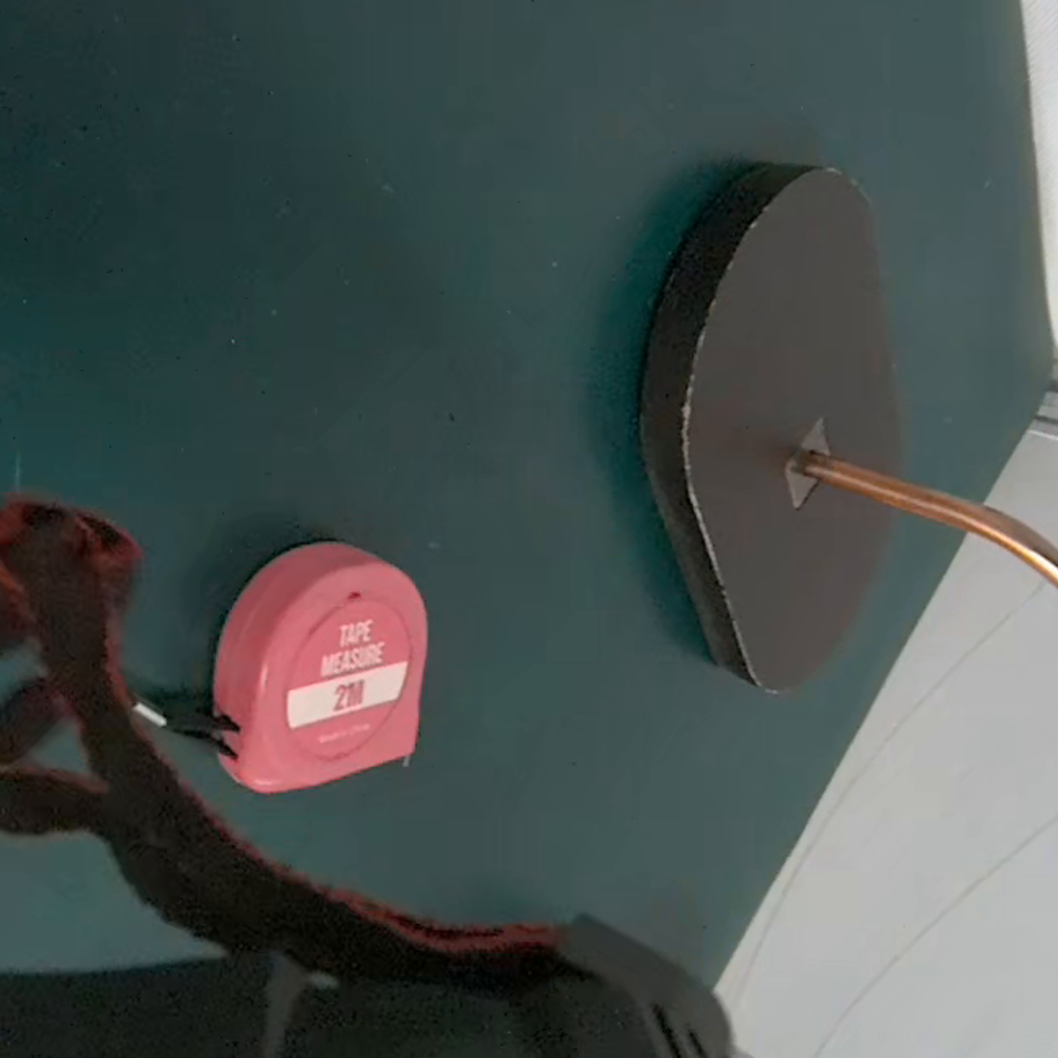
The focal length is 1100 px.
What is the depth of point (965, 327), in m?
0.498
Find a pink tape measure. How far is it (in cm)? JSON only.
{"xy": [318, 653], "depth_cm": 26.6}
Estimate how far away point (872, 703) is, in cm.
57.6
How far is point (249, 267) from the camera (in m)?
0.241
